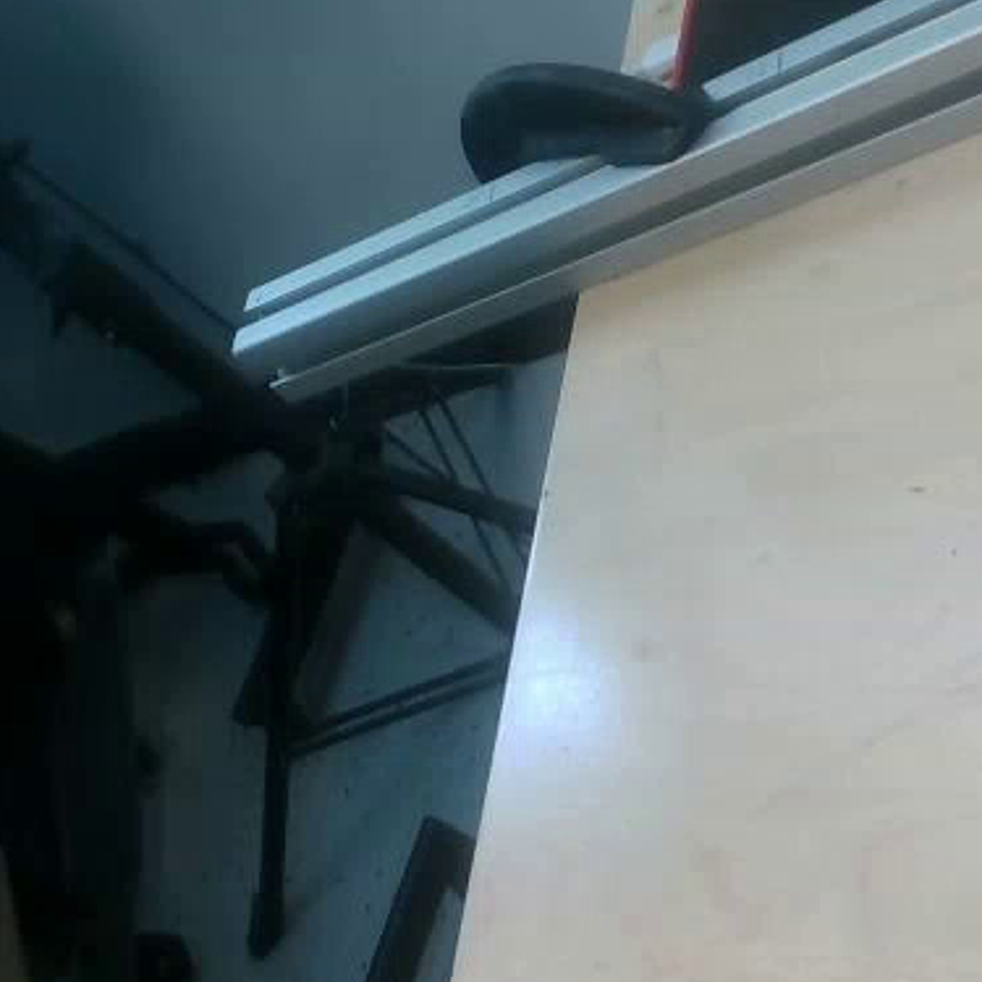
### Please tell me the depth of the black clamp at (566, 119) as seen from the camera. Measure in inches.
Approximately 17.8 in.

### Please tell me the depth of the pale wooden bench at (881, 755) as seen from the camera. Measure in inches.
Approximately 12.9 in.

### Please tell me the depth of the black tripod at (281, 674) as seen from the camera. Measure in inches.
Approximately 67.1 in.

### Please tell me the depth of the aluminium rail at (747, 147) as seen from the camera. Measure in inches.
Approximately 16.9 in.

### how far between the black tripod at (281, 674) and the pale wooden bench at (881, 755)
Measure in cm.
142.6 cm

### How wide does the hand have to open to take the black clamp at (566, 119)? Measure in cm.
I'd say 2.5 cm.

